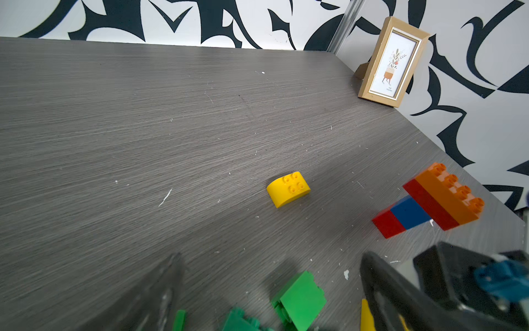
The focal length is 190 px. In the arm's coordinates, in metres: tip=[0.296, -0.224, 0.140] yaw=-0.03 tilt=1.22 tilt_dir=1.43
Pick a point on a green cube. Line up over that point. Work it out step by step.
Green cube: at (298, 302)
Spot straight below the gripper: (230, 299)
Error right in the image: about 0.058 m
Error up in the image: about -0.003 m
Image right, in the arm's axes = (cos(yaw), sin(yaw)) = (cos(-0.03), sin(-0.03)) = (1.000, -0.030)
Image up, in the arm's axes = (-sin(yaw), cos(yaw)) = (0.030, 1.000)
Move = error right * image right + error up * image up = 0.058 * (1.000, -0.030) + (-0.003) * (0.030, 1.000) = (0.058, -0.005) m
Goal = tip + move = (0.296, -0.224) + (0.058, -0.005) = (0.354, -0.229) m
Length of the move = sqrt(0.058^2 + (-0.005)^2) = 0.058 m
Lined up before moving (within 0.02 m)? 0.058 >= 0.02, so no
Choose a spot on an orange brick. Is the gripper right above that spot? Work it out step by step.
Orange brick: at (463, 206)
Spot straight below the gripper: (230, 299)
Error right in the image: about 0.227 m
Error up in the image: about 0.074 m
Image right, in the arm's axes = (cos(yaw), sin(yaw)) = (cos(-0.03), sin(-0.03)) = (1.000, -0.030)
Image up, in the arm's axes = (-sin(yaw), cos(yaw)) = (0.030, 1.000)
Move = error right * image right + error up * image up = 0.227 * (1.000, -0.030) + 0.074 * (0.030, 1.000) = (0.229, 0.067) m
Goal = tip + move = (0.296, -0.224) + (0.229, 0.067) = (0.525, -0.157) m
Length of the move = sqrt(0.229^2 + 0.067^2) = 0.239 m
Lined up (within 0.02 m)? 0.239 >= 0.02, so no
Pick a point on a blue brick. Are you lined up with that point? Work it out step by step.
Blue brick: at (406, 209)
Spot straight below the gripper: (230, 299)
Error right in the image: about 0.215 m
Error up in the image: about 0.094 m
Image right, in the arm's axes = (cos(yaw), sin(yaw)) = (cos(-0.03), sin(-0.03)) = (1.000, -0.030)
Image up, in the arm's axes = (-sin(yaw), cos(yaw)) = (0.030, 1.000)
Move = error right * image right + error up * image up = 0.215 * (1.000, -0.030) + 0.094 * (0.030, 1.000) = (0.218, 0.088) m
Goal = tip + move = (0.296, -0.224) + (0.218, 0.088) = (0.514, -0.136) m
Length of the move = sqrt(0.218^2 + 0.088^2) = 0.235 m
Lined up (within 0.02 m)? 0.235 >= 0.02, so no
